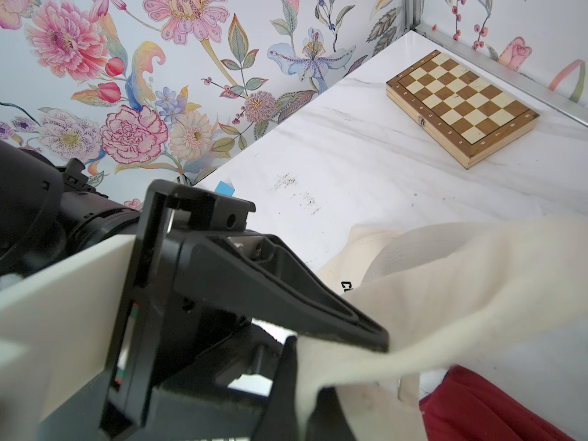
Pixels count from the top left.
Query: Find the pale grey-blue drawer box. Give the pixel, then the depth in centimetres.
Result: no pale grey-blue drawer box visible
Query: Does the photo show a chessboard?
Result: yes
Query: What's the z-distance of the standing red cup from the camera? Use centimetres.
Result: standing red cup not found
